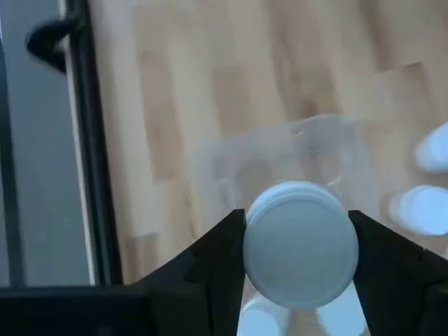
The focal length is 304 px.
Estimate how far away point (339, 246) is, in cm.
8.8
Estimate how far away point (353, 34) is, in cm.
31.7
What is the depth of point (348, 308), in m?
0.220
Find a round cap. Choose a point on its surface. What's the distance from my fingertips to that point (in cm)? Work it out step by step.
Where the fingertips would meet: pixel (296, 223), depth: about 11.0 cm
Round cap: pixel (301, 237), depth: about 8.9 cm
Ahead = object depth - fingertip depth = 8.9 - 11.0 = -2.1 cm
Right of the fingertips: about -0.1 cm
Down from the fingertips: about 0.1 cm
Total distance = sqrt(ahead^2 + right^2 + down^2) = sqrt((-2.1)^2 + (-0.1)^2 + 0.1^2) = 2.1 cm
